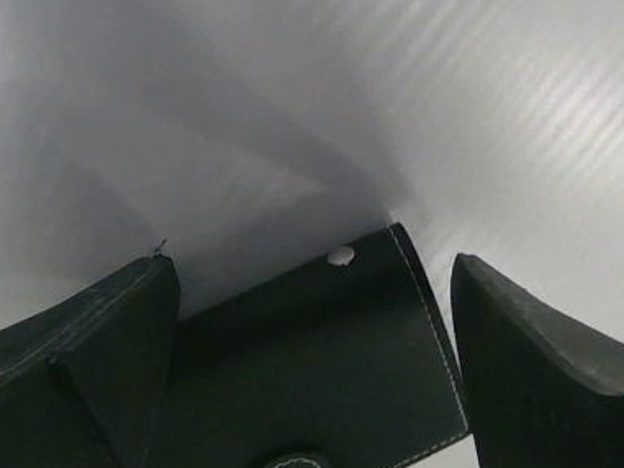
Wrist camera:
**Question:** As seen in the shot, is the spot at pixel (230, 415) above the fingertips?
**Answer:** No.

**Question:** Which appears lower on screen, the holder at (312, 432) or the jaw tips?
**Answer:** The holder at (312, 432) is lower in the image.

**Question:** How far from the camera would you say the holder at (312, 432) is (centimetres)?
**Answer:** Maybe 16.0 cm.

